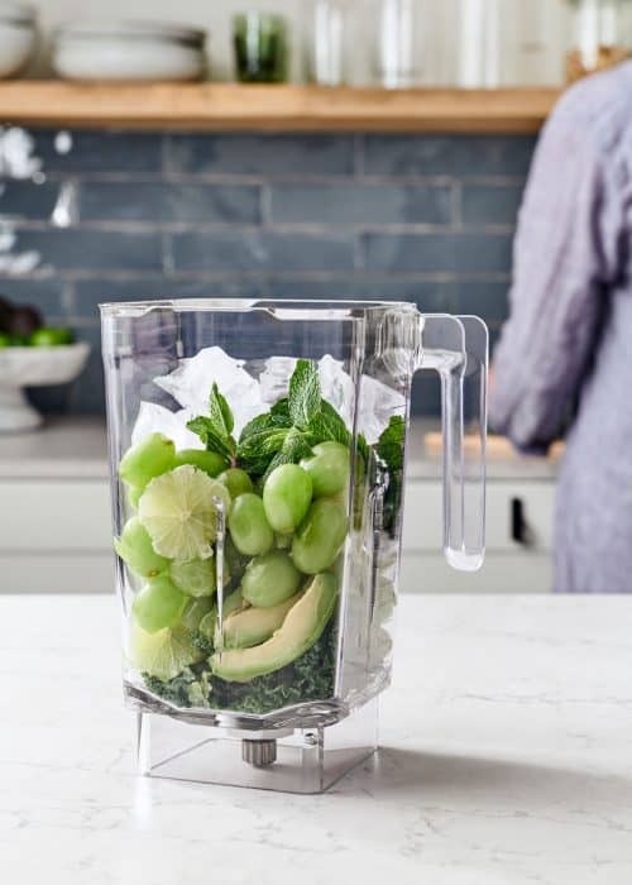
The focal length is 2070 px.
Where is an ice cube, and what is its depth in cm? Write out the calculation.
Location: (225, 379)
Edges: (154, 378), (264, 403)
Size in the image = sqrt((264 - 154)^2 + (403 - 378)^2) = 113 px
Actual size: about 5.6 cm
Depth = focal length * actual size / size in the image = 2070 * 5.6 / 113 = 102.6 cm
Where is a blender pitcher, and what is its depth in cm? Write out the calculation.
Location: (272, 520)
Edges: (226, 781), (310, 304)
Size in the image = sqrt((310 - 226)^2 + (781 - 304)^2) = 484 px
Actual size: about 23.9 cm
Depth = focal length * actual size / size in the image = 2070 * 23.9 / 484 = 102.2 cm
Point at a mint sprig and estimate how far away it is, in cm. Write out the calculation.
Location: (274, 426)
Edges: (202, 441), (336, 412)
Size in the image = sqrt((336 - 202)^2 + (441 - 412)^2) = 137 px
Actual size: about 6.7 cm
Depth = focal length * actual size / size in the image = 2070 * 6.7 / 137 = 101.2 cm
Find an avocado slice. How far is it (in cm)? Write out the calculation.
Location: (285, 637)
Edges: (226, 680), (336, 592)
Size in the image = sqrt((336 - 226)^2 + (680 - 592)^2) = 141 px
Actual size: about 6.9 cm
Depth = focal length * actual size / size in the image = 2070 * 6.9 / 141 = 101.3 cm
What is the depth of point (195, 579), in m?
1.01
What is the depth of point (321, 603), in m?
1.02
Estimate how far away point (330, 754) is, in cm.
107.4
